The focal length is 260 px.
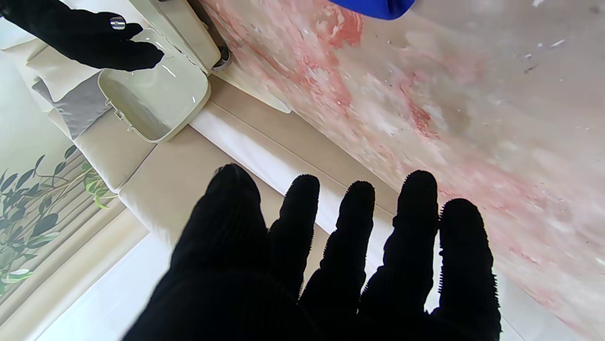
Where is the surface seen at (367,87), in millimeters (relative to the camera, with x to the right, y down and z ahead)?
(61, -86, 255)

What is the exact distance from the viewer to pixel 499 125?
6.86 inches

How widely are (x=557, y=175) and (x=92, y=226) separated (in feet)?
2.351

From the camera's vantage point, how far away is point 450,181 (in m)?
0.284

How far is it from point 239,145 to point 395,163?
0.314m

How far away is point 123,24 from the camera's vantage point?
0.345m

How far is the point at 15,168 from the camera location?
0.580 m

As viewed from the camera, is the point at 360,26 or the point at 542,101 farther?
the point at 360,26

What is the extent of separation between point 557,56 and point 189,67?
60.1cm

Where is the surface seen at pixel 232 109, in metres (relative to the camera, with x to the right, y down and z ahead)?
(-0.159, -0.141, 0.559)

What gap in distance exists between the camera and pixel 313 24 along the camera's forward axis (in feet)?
0.781

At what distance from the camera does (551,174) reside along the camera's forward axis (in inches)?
6.90

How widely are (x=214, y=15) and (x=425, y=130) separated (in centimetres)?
36.3

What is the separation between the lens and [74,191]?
55.2 centimetres

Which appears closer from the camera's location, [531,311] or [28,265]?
[531,311]

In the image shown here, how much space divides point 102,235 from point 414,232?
25.03 inches

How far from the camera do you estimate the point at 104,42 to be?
0.350 metres

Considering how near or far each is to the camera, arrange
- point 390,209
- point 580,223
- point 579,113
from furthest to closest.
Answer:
point 390,209 → point 580,223 → point 579,113

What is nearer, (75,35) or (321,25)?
(321,25)

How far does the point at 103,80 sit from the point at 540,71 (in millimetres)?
771

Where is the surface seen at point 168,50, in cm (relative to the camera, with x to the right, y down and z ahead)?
(-30.8, -28.0, 57.7)

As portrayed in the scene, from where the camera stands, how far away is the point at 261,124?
1.784ft

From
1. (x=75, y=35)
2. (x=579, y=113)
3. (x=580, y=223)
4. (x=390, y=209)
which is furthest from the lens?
(x=390, y=209)
